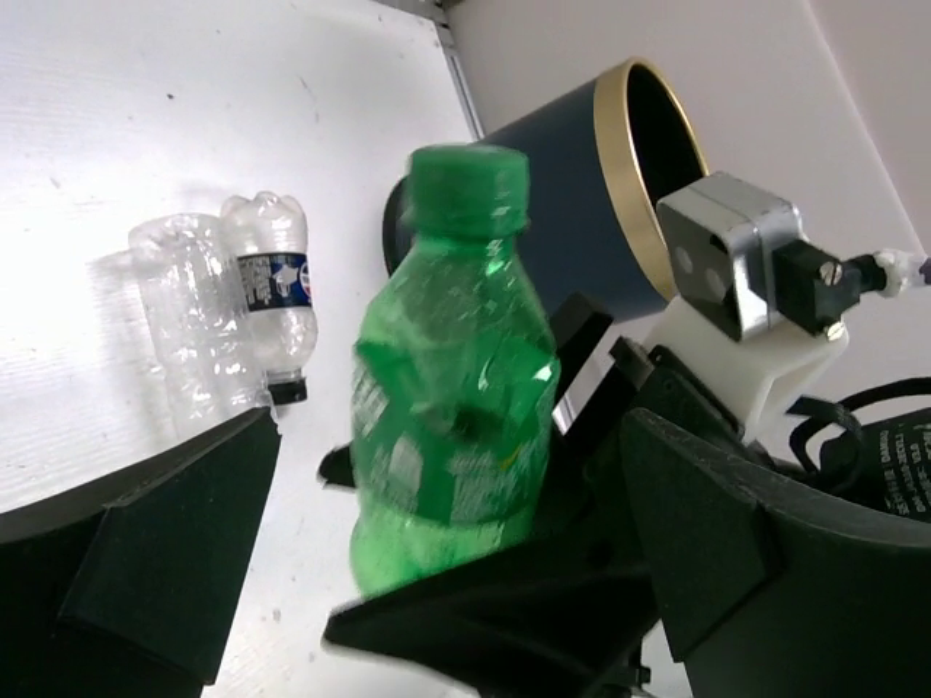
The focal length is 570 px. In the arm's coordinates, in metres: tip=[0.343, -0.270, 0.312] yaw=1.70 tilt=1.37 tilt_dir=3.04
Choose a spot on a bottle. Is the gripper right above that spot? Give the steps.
Bottle: at (457, 364)
Spot straight below the gripper: (447, 419)
Offset right in the picture ≈ -0.005 m
Offset up in the picture ≈ 0.012 m
Picture right, in the arm's axes = (cos(yaw), sin(yaw)) = (cos(1.70), sin(1.70)) = (-0.129, 0.992)
Picture up, in the arm's axes = (-sin(yaw), cos(yaw)) = (-0.992, -0.129)
Move = offset right * picture right + offset up * picture up = -0.005 * (-0.129, 0.992) + 0.012 * (-0.992, -0.129) = (-0.011, -0.007) m
Target = tip + move = (0.343, -0.270) + (-0.011, -0.007) = (0.332, -0.277) m
Distance to move = sqrt((-0.011)^2 + (-0.007)^2) = 0.013 m
Lined up (within 0.02 m)? 0.013 < 0.02, so yes
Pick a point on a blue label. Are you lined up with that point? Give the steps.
Blue label: at (277, 279)
Spot straight below the gripper: (447, 419)
Offset right in the picture ≈ 0.073 m (measured parallel to the ground, though from here the point appears left of the landing spot)
Offset up in the picture ≈ 0.162 m
Picture right, in the arm's axes = (cos(yaw), sin(yaw)) = (cos(1.70), sin(1.70)) = (-0.129, 0.992)
Picture up, in the arm's axes = (-sin(yaw), cos(yaw)) = (-0.992, -0.129)
Move = offset right * picture right + offset up * picture up = 0.073 * (-0.129, 0.992) + 0.162 * (-0.992, -0.129) = (-0.170, 0.052) m
Target = tip + move = (0.343, -0.270) + (-0.170, 0.052) = (0.173, -0.218) m
Distance to move = sqrt((-0.170)^2 + 0.052^2) = 0.178 m
Lined up (within 0.02 m)? 0.178 >= 0.02, so no
